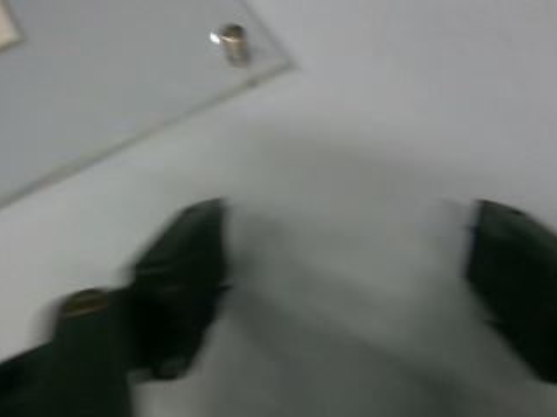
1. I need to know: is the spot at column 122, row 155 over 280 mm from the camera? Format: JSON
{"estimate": false}
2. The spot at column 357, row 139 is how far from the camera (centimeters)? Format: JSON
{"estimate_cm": 12.6}
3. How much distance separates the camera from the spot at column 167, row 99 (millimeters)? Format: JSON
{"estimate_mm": 139}
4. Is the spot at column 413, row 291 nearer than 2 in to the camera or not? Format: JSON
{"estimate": false}
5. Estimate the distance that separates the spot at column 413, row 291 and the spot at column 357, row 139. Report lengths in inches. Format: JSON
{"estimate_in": 2.1}
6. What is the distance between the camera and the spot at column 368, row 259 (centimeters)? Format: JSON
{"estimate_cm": 11.0}
